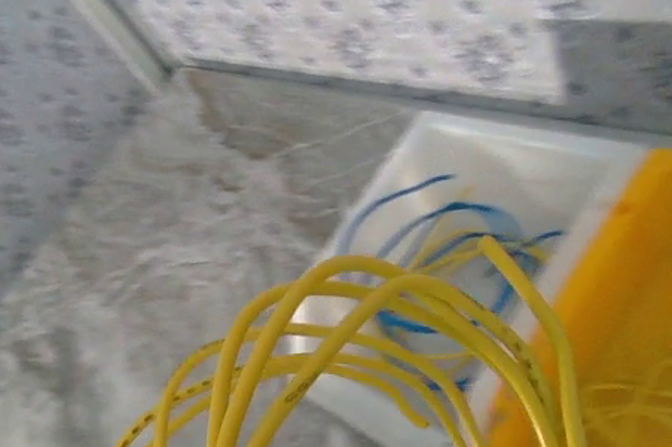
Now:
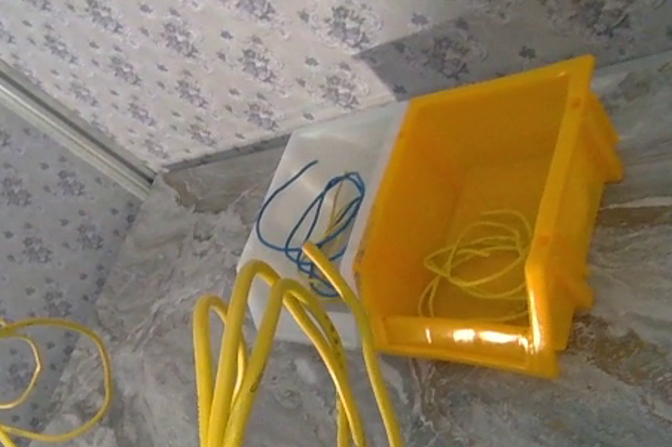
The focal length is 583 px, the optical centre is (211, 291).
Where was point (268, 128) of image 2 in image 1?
[353, 66]
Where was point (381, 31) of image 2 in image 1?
[613, 2]
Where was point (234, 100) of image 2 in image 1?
[325, 15]
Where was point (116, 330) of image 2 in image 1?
[87, 265]
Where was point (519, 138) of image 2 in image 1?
out of view
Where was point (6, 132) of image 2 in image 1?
out of view
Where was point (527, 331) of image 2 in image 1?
out of view
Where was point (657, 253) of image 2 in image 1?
out of view
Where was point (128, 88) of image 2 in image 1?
out of view
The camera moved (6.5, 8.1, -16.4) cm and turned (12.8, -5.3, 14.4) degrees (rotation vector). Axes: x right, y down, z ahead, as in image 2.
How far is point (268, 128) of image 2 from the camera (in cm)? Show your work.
Match in image 1: (353, 66)
Lens distortion: small
Without the rotation = (353, 66) rotated by (-12.8, 5.3, -14.4) degrees = (357, 169)
Shift in x = 357 - 268 = 89 px
Pixels from centre = 357 - 211 = 146 px
Depth = (focal length * move right - pixels from centre * move ahead) / shift = (583 * 6.5 - 146 * (-16.4)) / 89 = (3789.5 - (-2394.4)) / 89 = 6183.9 / 89 = 69.5 cm
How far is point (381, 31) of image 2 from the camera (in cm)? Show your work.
Match in image 1: (613, 2)
Lens distortion: small
Without the rotation = (613, 2) rotated by (-12.8, 5.3, -14.4) degrees = (584, 46)
Shift in x = 584 - 381 = 203 px
Pixels from centre = 584 - 211 = 373 px
Depth = (focal length * move right - pixels from centre * move ahead) / shift = (583 * 6.5 - 373 * (-16.4)) / 203 = (3789.5 - (-6117.2)) / 203 = 9906.7 / 203 = 48.8 cm
